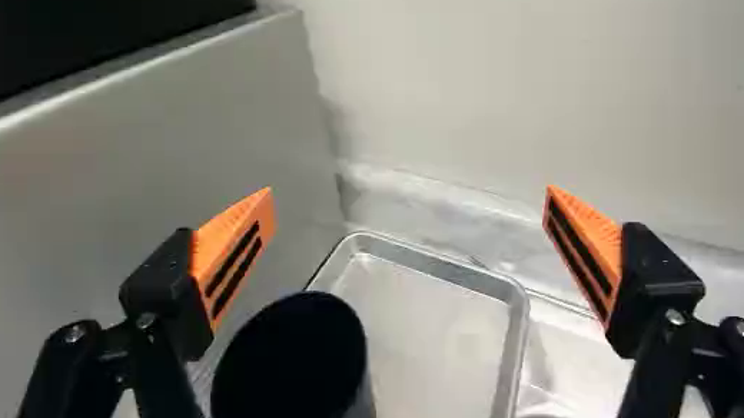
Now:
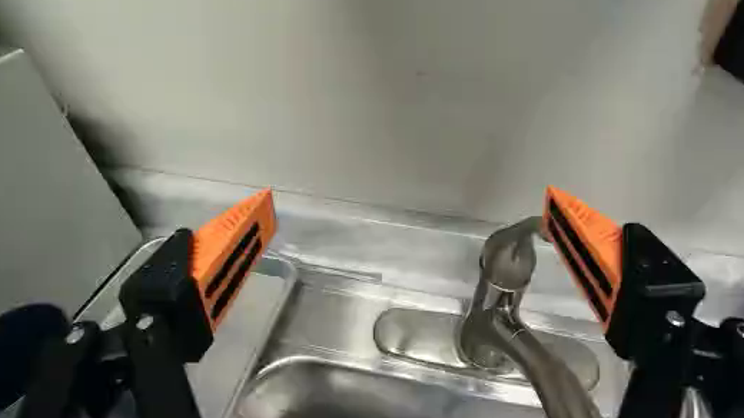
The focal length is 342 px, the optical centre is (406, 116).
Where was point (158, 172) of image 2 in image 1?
[364, 164]
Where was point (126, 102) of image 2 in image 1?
[353, 83]
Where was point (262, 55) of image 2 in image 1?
[549, 22]
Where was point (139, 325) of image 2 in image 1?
on the gripper
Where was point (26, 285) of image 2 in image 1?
[262, 271]
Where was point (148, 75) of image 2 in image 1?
[389, 51]
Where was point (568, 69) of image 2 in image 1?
out of view
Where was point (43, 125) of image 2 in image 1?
[300, 94]
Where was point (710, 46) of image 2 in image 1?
out of view
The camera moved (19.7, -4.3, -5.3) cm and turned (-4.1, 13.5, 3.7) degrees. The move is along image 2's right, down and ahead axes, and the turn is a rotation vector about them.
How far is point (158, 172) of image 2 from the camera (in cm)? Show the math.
Same point in image 1: (364, 164)
Lens distortion: small
With the camera's turn undone = (364, 164) rotated by (4.1, -13.5, -3.7) degrees = (281, 147)
Shift in x = 281 - 158 = 123 px
Pixels from centre = 281 - 406 = -125 px
Depth = (focal length * move right - pixels from centre * move ahead) / shift = (342 * 19.7 - (-125) * (-5.3)) / 123 = (6737.4 - 662.5) / 123 = 6074.9 / 123 = 49.4 cm
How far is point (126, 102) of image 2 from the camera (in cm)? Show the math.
Same point in image 1: (353, 83)
Lens distortion: small
With the camera's turn undone = (353, 83) rotated by (4.1, -13.5, -3.7) degrees = (262, 61)
Shift in x = 262 - 126 = 136 px
Pixels from centre = 262 - 406 = -144 px
Depth = (focal length * move right - pixels from centre * move ahead) / shift = (342 * 19.7 - (-144) * (-5.3)) / 136 = (6737.4 - 763.2) / 136 = 5974.2 / 136 = 43.9 cm
